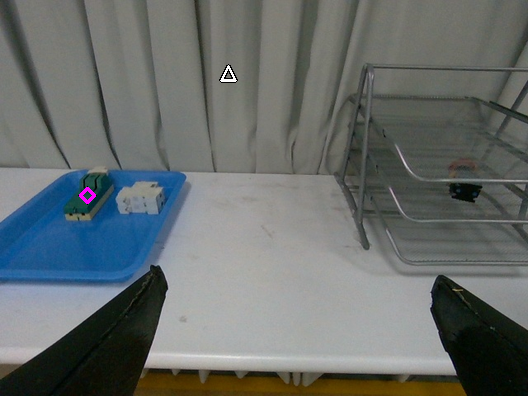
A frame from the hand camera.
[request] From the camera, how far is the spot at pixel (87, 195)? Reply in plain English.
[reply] Roughly 0.598 m from the viewpoint.
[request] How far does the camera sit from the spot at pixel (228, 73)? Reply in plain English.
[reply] About 0.626 m.
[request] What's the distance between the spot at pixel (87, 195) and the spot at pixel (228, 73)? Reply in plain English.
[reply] 0.346 m
